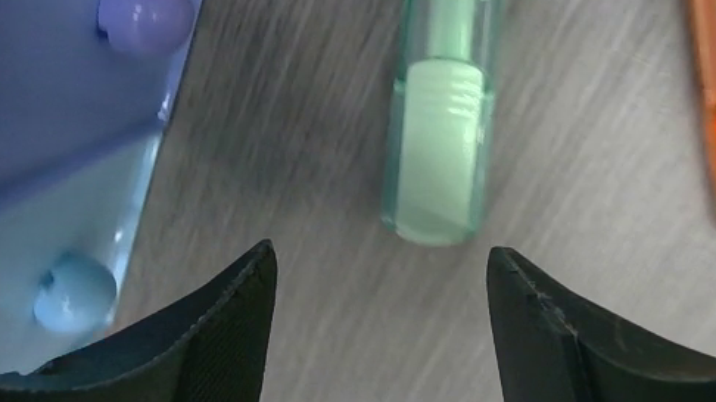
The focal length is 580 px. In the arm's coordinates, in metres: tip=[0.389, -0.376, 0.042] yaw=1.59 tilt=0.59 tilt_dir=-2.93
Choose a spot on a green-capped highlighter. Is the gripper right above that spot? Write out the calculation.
Green-capped highlighter: at (444, 89)
Spot straight below the gripper: (392, 238)
Error right in the picture ≈ 0.013 m
Error up in the picture ≈ 0.042 m
Picture right, in the arm's axes = (cos(yaw), sin(yaw)) = (cos(1.59), sin(1.59)) = (-0.019, 1.000)
Picture up, in the arm's axes = (-sin(yaw), cos(yaw)) = (-1.000, -0.019)
Move = error right × picture right + error up × picture up = 0.013 × (-0.019, 1.000) + 0.042 × (-1.000, -0.019) = (-0.042, 0.012) m
New position = tip + move = (0.389, -0.376) + (-0.042, 0.012) = (0.347, -0.364) m
Length of the move = √((-0.042)² + 0.012²) = 0.044 m
Lined up (within 0.02 m)? 0.044 ≥ 0.02, so no
